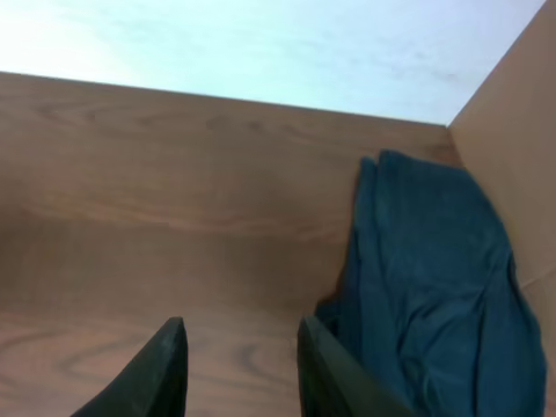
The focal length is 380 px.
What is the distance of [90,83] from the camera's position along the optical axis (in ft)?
2.52

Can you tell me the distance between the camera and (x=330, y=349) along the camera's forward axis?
2.94 inches

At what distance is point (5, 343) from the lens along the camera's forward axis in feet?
1.50

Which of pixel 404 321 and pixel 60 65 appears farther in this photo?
pixel 60 65

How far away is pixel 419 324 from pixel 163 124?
0.58 m

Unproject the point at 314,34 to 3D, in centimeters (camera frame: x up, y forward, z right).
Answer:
(33.1, 71.9, 6.7)

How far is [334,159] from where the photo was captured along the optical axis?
0.78 meters

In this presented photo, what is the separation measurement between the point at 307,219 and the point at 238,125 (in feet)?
0.85

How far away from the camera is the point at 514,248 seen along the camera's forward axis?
684mm

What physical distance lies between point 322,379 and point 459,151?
2.953 feet

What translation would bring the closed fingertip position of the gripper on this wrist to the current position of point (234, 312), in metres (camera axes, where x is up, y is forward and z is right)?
(-0.118, 0.457, -0.055)

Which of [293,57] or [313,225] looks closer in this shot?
[313,225]

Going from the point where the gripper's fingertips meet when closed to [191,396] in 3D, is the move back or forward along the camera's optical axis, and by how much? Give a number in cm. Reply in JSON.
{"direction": "forward", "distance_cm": 38.1}

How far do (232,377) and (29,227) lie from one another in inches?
15.29

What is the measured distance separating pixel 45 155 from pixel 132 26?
0.29 meters

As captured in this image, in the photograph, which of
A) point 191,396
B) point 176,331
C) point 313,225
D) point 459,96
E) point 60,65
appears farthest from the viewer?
point 459,96

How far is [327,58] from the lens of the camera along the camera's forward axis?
2.499 ft

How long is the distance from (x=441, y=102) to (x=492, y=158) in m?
0.17

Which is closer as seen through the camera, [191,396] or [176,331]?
[176,331]

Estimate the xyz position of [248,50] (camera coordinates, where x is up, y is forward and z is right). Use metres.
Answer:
(0.313, 0.738, -0.060)

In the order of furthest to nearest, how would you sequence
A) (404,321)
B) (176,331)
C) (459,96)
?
(459,96), (404,321), (176,331)

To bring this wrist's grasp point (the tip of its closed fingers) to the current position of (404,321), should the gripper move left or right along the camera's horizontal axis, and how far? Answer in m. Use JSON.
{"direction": "right", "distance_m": 0.192}

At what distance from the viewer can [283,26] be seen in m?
0.70

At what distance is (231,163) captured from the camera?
2.351ft

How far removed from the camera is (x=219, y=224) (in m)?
0.63

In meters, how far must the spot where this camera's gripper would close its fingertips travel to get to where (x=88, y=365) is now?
0.47

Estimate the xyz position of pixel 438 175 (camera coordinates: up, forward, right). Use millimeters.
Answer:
(64, 758, 307)
